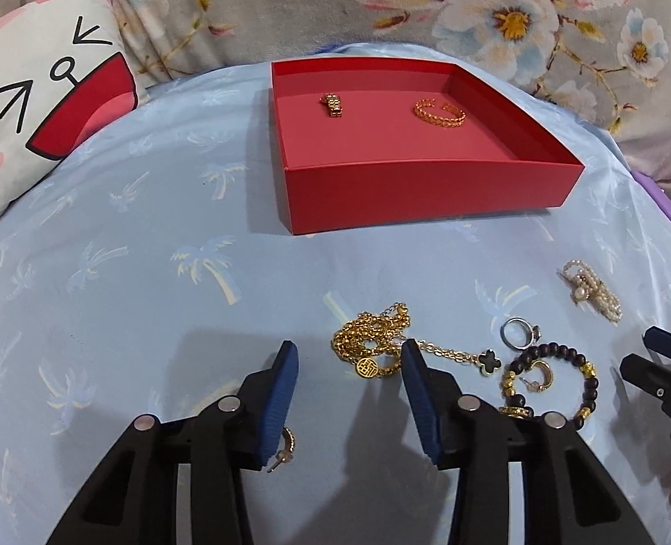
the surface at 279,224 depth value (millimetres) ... 184
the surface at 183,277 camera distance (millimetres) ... 152
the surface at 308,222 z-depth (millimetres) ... 171
